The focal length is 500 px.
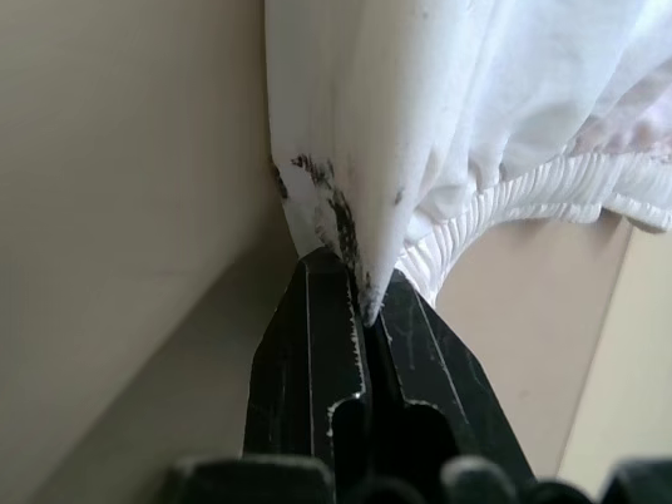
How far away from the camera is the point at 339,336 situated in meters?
0.064

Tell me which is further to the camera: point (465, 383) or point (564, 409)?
point (564, 409)

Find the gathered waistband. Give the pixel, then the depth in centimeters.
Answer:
(540, 199), 14.6 centimeters

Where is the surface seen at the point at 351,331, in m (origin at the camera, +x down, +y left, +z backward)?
(0.010, -0.002, -0.065)

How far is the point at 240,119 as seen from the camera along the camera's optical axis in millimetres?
82

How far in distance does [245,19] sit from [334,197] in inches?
1.26

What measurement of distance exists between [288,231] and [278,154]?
16 mm

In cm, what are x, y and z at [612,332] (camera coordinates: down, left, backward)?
(3.8, -13.2, -24.3)

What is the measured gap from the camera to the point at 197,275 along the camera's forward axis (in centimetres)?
8.3

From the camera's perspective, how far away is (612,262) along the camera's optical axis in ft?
0.722

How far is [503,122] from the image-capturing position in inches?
3.74

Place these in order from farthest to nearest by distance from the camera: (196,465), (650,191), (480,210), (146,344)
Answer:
(650,191) > (480,210) > (146,344) > (196,465)

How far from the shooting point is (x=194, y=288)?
0.082 meters

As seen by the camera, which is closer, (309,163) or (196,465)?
(196,465)

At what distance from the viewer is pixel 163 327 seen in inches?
3.13

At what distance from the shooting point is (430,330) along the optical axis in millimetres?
67

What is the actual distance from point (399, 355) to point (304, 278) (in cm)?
1.7

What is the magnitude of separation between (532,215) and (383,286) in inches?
3.69
